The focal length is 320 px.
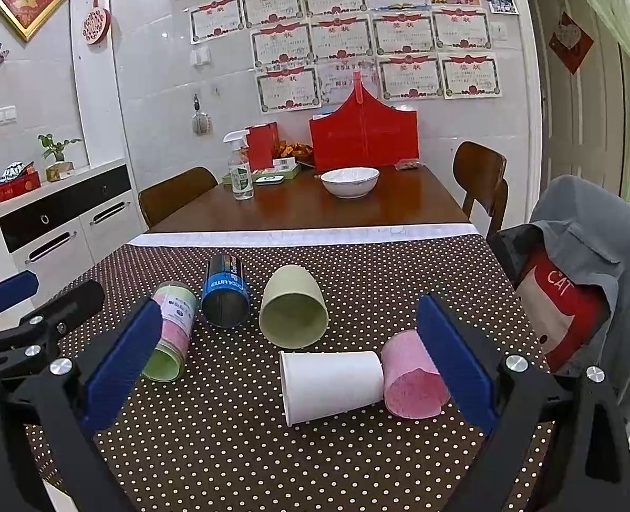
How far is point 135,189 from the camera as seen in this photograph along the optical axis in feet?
5.187

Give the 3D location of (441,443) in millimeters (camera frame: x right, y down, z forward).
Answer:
(114, 172, 240)

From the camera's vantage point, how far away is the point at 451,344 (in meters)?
0.092

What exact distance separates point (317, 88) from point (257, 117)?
0.995ft

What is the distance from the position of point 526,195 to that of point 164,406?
164.7 cm

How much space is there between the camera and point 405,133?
1.117m

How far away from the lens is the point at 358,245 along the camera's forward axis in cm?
62.1

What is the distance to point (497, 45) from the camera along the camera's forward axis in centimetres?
103.7

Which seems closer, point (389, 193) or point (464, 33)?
point (389, 193)

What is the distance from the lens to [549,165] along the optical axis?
198.5cm

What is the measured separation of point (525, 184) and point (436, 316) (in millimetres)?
1599

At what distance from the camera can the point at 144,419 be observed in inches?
11.20

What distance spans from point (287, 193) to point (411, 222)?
0.446 metres

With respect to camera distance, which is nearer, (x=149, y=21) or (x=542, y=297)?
(x=542, y=297)

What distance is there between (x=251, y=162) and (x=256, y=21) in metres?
0.652

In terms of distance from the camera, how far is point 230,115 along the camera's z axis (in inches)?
53.50

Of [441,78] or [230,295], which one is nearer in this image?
[230,295]

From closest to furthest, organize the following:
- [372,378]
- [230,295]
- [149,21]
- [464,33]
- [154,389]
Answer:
[372,378]
[154,389]
[230,295]
[464,33]
[149,21]

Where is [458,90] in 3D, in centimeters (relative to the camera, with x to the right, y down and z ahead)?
(64.1, -68.2, 117.0)

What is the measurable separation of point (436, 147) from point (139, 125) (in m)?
1.493

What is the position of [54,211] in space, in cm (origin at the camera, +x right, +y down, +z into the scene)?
(-111.8, -14.8, 105.9)

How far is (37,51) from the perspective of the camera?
97.4cm

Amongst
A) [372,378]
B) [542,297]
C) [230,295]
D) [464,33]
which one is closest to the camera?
[372,378]
